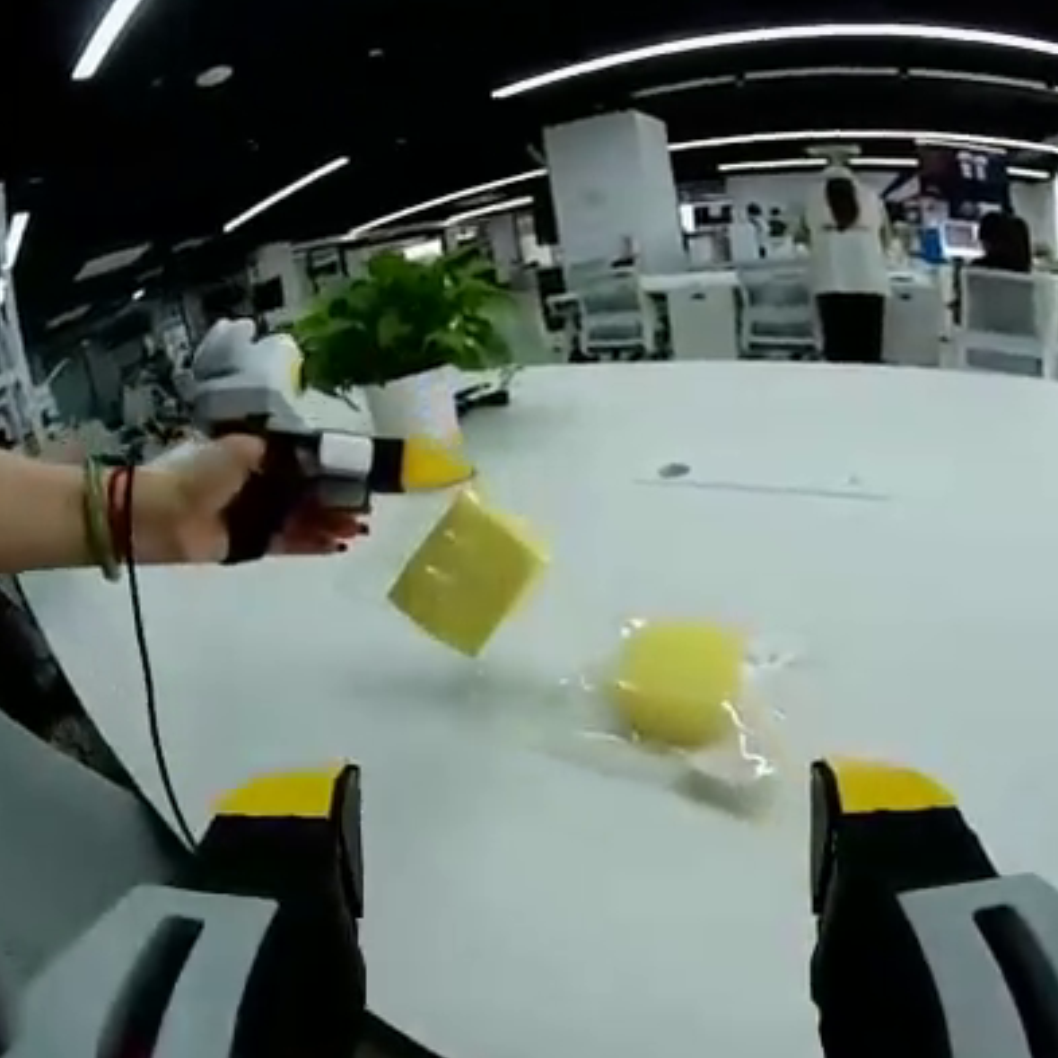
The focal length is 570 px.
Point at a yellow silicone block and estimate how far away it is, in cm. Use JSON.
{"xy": [477, 563], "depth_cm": 34.3}
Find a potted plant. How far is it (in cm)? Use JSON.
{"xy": [399, 327], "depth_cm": 74.8}
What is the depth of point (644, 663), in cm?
32.9
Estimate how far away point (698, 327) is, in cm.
312.0
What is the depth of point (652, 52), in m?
3.156
